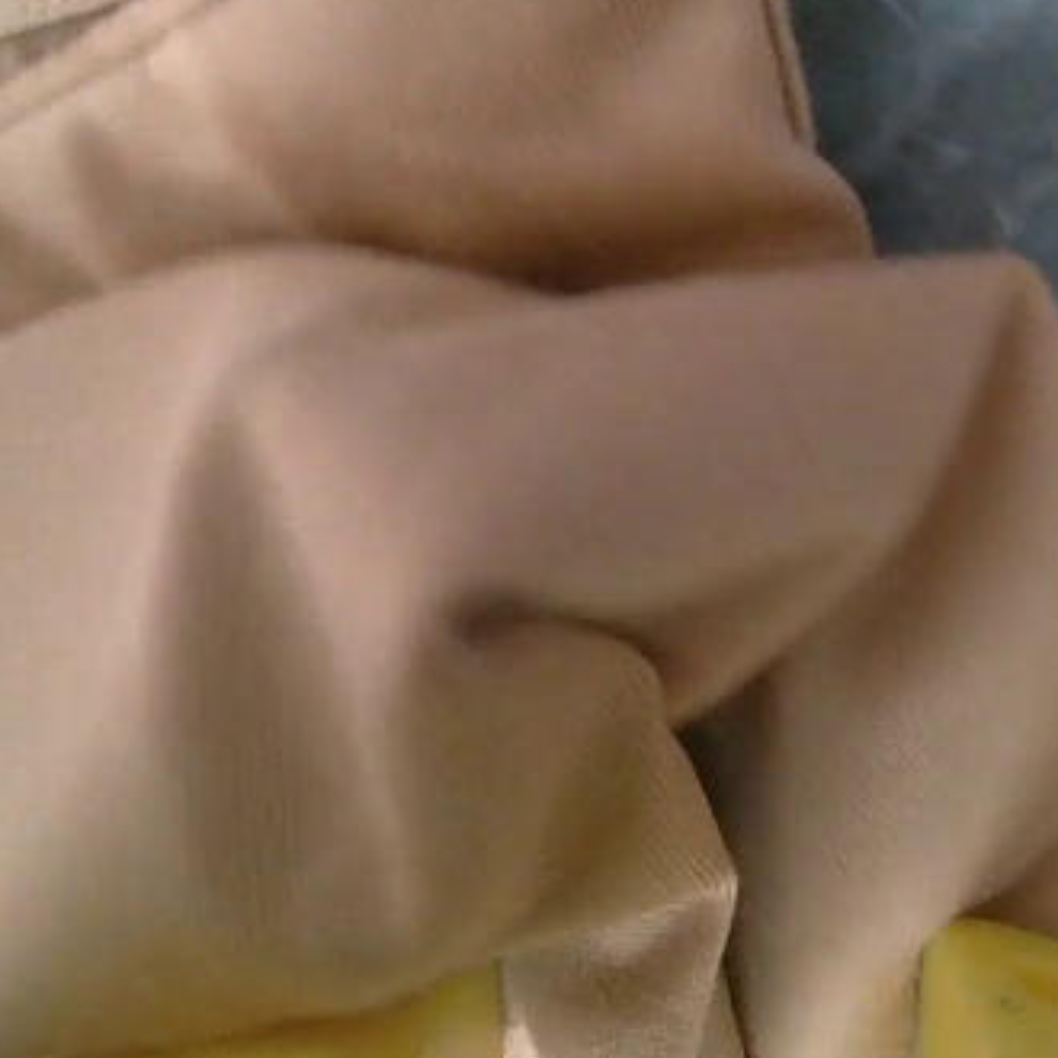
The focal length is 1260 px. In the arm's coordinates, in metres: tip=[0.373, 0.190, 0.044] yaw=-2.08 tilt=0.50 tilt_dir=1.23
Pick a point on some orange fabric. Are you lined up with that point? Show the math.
Orange fabric: at (296, 373)
Going straight down, the gripper lands at: (710, 977)
Offset right in the image ≈ -0.025 m
Offset up in the image ≈ 0.047 m
Image right, in the arm's axes = (cos(yaw), sin(yaw)) = (cos(-2.08), sin(-2.08)) = (-0.487, -0.873)
Image up, in the arm's axes = (-sin(yaw), cos(yaw)) = (0.873, -0.487)
Move = offset right × image right + offset up × image up = -0.025 × (-0.487, -0.873) + 0.047 × (0.873, -0.487) = (0.053, -0.001) m
Target = tip + move = (0.373, 0.190) + (0.053, -0.001) = (0.426, 0.189) m
Distance to move = √(0.053² + (-0.001)²) = 0.053 m
Lined up (within 0.02 m)? 0.053 ≥ 0.02, so no
